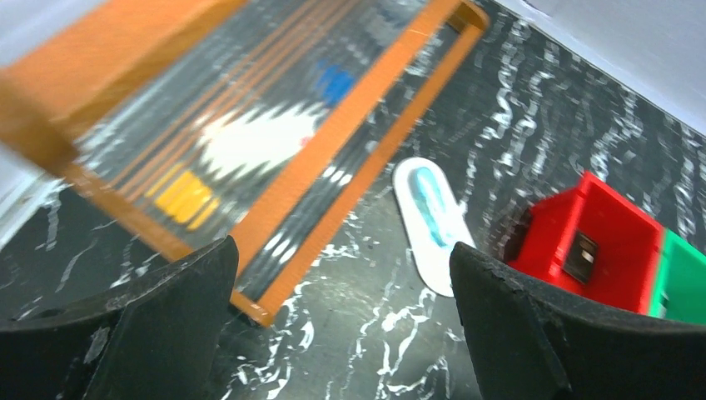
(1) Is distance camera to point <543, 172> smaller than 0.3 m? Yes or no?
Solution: No.
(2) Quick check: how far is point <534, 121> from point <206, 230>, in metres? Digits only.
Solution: 0.463
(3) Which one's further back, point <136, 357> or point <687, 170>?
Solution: point <687, 170>
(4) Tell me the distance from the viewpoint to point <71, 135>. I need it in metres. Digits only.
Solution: 0.082
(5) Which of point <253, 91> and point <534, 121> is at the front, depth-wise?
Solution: point <253, 91>
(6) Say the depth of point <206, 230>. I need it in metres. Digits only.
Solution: 0.340
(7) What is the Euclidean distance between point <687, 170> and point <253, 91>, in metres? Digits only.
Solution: 0.673
